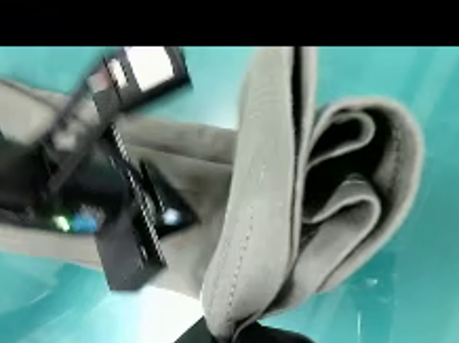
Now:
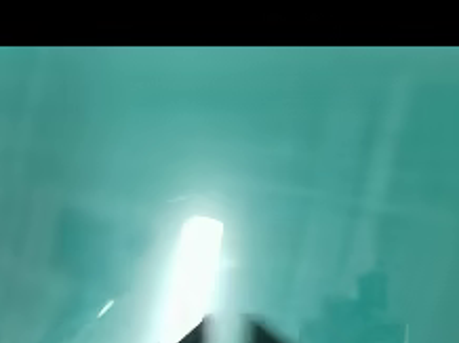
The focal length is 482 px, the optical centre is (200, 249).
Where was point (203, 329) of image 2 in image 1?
on the gripper
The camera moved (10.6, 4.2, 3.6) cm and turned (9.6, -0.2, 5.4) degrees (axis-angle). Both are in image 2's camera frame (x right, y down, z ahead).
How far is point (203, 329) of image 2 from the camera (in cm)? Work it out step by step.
Match in image 1: it moves with the camera, so can't triangulate
Depth by eye ≈ 15.4 cm
